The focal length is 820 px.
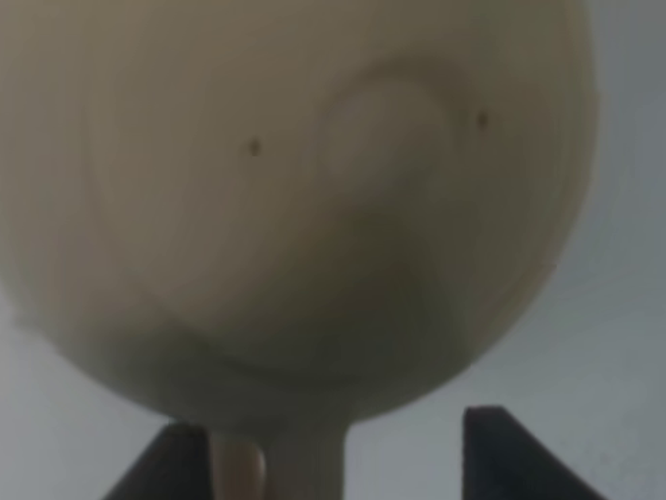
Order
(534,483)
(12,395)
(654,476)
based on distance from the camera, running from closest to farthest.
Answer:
(534,483), (12,395), (654,476)

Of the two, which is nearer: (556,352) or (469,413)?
(469,413)

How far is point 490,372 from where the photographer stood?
19.7 centimetres

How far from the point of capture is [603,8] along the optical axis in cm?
17.9

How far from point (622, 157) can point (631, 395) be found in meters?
0.06

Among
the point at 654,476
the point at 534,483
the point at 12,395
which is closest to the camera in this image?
the point at 534,483

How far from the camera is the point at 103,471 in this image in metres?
0.17

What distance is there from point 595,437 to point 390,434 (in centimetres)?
5.5

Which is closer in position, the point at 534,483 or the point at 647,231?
the point at 534,483

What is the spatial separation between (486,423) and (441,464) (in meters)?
0.09

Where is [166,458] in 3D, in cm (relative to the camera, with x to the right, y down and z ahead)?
(-2.1, 2.6, 10.2)

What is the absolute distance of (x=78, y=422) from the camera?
170mm

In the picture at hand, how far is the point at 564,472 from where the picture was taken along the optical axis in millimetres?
97

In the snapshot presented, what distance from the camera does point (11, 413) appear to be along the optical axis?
16.6cm

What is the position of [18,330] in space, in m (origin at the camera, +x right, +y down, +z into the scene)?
(-0.063, 0.016, 0.163)

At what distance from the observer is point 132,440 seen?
0.17 meters

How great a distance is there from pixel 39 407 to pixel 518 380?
0.359 feet

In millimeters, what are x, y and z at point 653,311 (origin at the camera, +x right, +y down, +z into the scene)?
(79, 15, 207)

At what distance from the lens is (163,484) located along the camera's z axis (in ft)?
0.32

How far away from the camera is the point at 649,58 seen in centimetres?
18.7

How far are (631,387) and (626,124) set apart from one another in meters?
0.07

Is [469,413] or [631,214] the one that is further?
[631,214]
